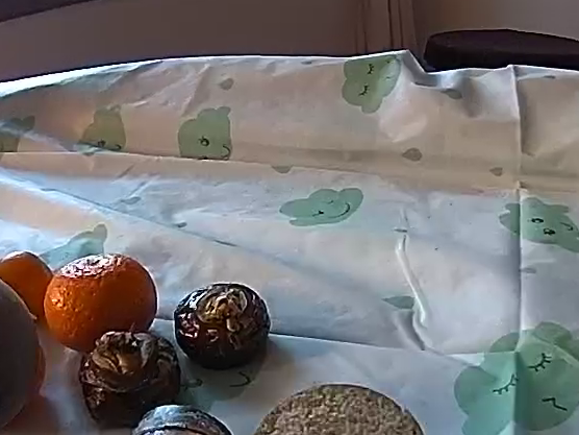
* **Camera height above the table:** 6 inches
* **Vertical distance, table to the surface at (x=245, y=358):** 0 inches
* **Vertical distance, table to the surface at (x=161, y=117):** 1 inch
